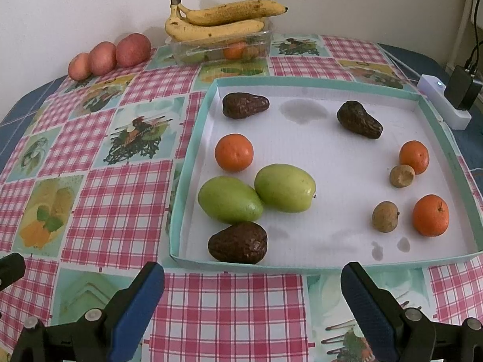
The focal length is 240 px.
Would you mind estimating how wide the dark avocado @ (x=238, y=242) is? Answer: 3.0 centimeters
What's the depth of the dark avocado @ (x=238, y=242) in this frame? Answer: 17.3 centimeters
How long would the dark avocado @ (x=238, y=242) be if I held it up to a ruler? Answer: 4.5 centimeters
